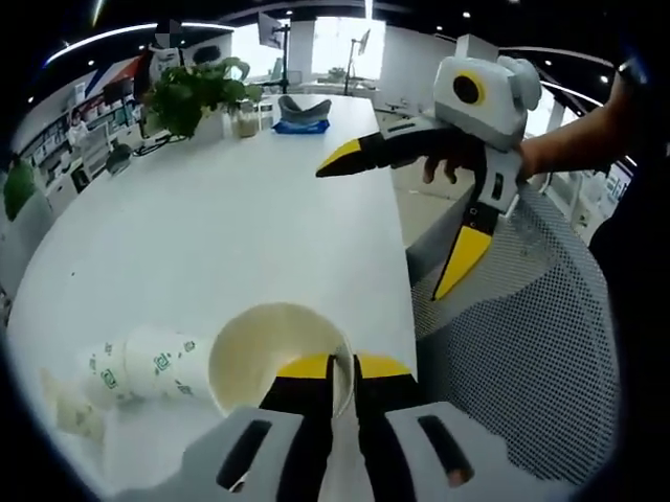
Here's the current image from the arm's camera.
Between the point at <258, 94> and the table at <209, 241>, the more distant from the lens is the point at <258, 94>.
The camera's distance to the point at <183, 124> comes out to 45 cm.
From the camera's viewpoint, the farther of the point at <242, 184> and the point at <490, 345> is the point at <242, 184>.
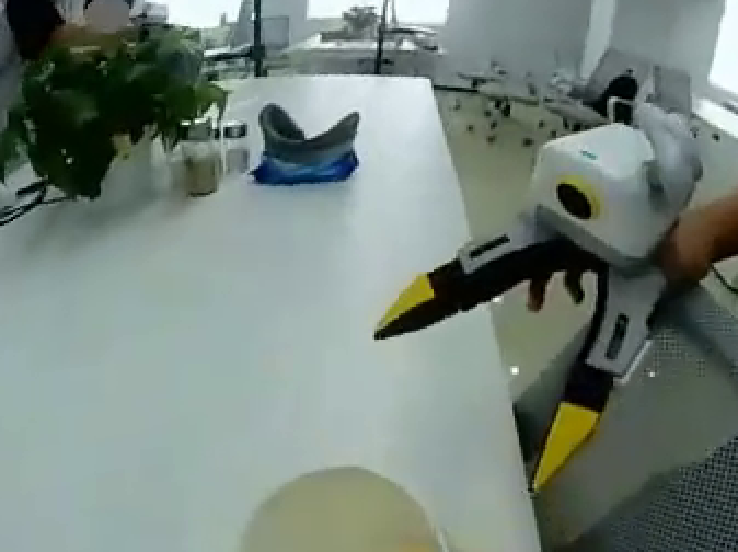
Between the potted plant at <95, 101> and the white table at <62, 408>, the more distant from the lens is the potted plant.
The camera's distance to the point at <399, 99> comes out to 138 cm.
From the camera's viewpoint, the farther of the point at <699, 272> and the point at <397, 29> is the point at <397, 29>.
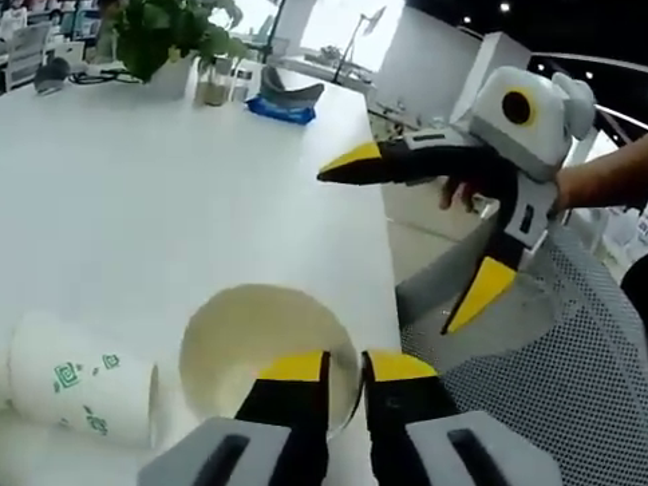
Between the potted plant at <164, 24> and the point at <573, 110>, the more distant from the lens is the potted plant at <164, 24>.
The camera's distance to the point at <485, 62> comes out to 350 cm.
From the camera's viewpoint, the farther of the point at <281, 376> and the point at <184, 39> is the point at <184, 39>.
